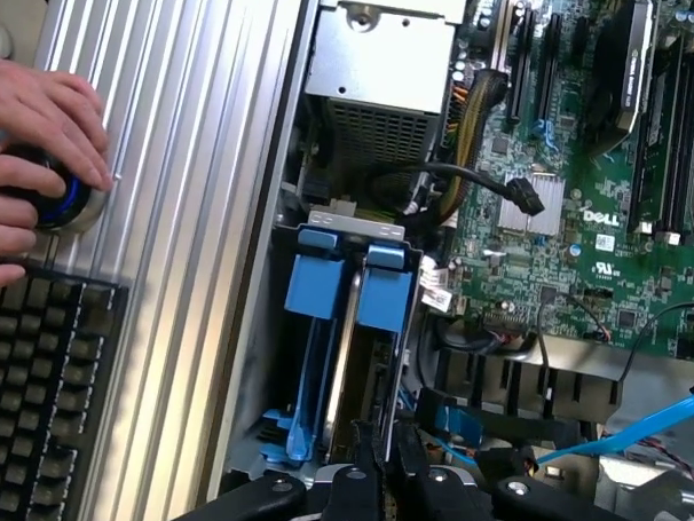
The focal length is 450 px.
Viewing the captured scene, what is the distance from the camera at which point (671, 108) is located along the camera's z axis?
31.5cm

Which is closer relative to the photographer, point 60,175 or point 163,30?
point 60,175

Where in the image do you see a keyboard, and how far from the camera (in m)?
[30,411], 0.329 m

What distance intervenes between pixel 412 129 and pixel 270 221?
0.279 feet

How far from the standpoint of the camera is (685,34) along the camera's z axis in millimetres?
341

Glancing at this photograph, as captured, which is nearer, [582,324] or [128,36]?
[582,324]

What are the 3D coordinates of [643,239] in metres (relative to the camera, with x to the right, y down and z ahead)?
(0.223, -0.015, 0.335)

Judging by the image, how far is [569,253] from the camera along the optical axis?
0.332 meters

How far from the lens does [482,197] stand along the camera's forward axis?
13.60 inches

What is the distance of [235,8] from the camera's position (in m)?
0.403

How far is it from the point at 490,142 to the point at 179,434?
33.9cm

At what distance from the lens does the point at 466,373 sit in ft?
0.845

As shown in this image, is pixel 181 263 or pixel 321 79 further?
pixel 181 263

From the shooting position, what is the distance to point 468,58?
13.94 inches

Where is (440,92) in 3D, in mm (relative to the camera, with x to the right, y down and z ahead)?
(42, -76, 203)

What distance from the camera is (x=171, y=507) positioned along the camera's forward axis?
35.3cm

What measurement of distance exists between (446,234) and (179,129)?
252 millimetres

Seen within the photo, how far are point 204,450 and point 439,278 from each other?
0.238 meters
